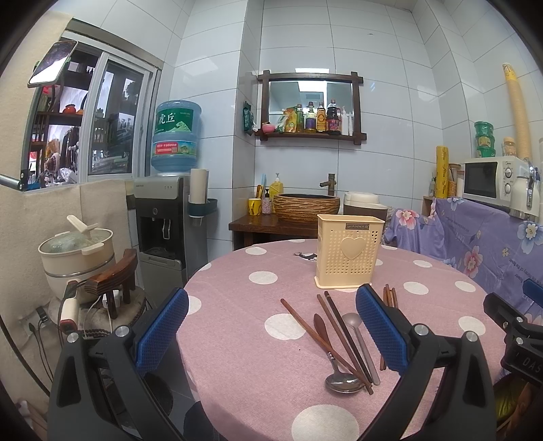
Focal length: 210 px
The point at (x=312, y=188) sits 56.2 inches from the camera.
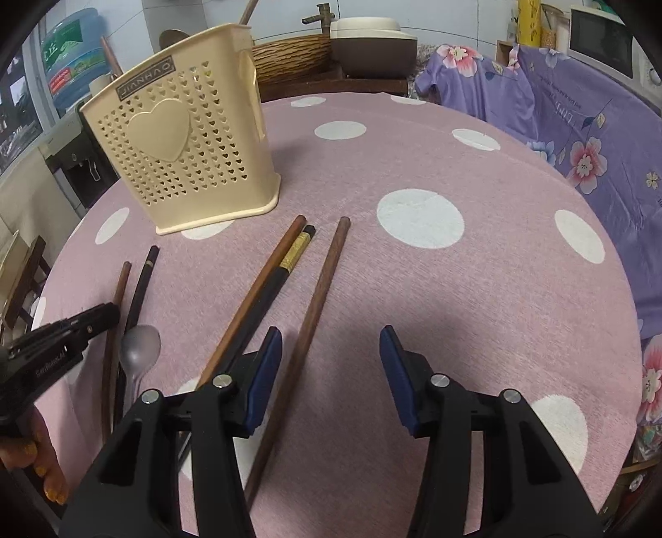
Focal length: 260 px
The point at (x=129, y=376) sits 4.9 inches from the camera.
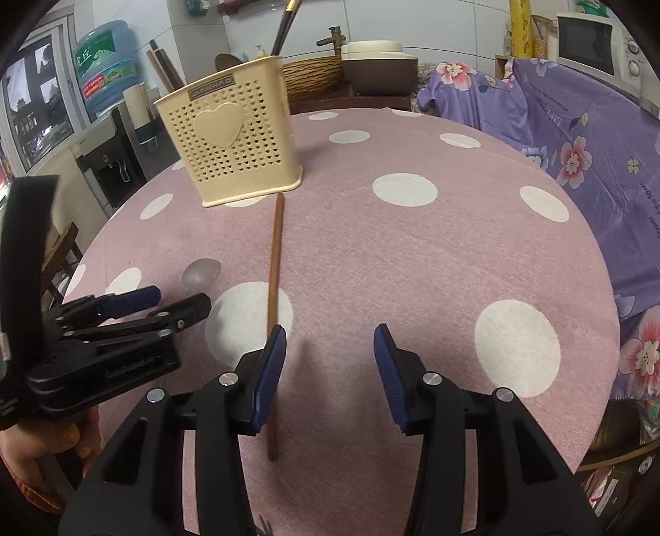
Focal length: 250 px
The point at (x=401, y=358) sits 3.8 inches from the camera.
